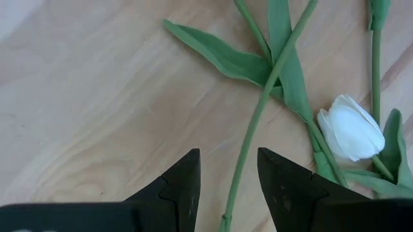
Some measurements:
Measured across, the white tulip located at [351, 129] comes to 3.3 centimeters.
The white tulip located at [351, 129] appears at a camera distance of 12.9 centimeters.
